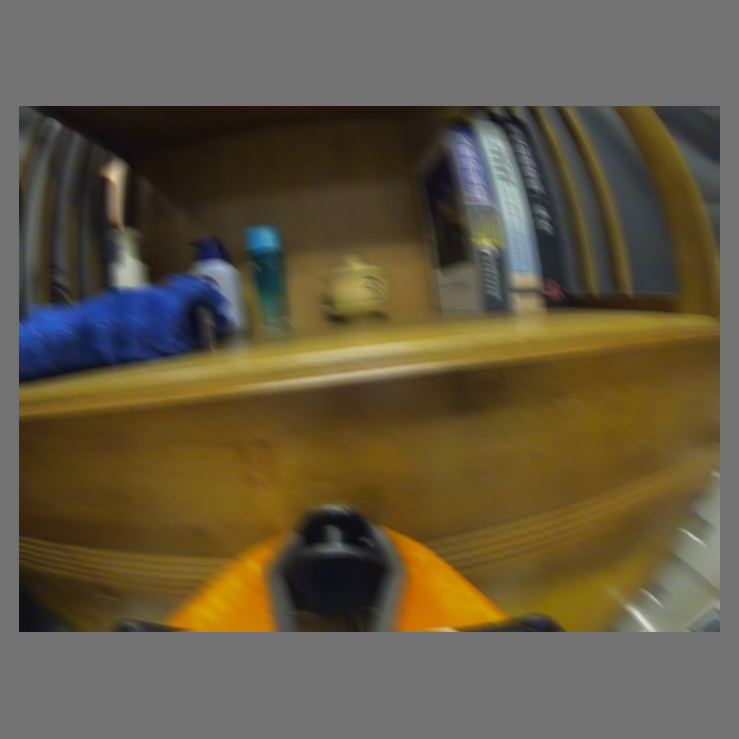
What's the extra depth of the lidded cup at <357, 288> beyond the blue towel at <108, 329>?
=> Roughly 21.4 cm farther from the camera.
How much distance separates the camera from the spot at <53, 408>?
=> Roughly 12.1 cm from the viewpoint.
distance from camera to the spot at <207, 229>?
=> Roughly 47.0 cm.
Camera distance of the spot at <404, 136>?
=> About 46.9 cm from the camera.
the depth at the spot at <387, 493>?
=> About 13.9 cm from the camera.
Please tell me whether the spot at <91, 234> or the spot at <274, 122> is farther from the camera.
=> I think the spot at <274, 122>.
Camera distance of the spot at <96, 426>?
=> Its depth is about 12.3 cm.
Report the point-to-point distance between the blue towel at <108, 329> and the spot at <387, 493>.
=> Somewhere around 21.7 cm.
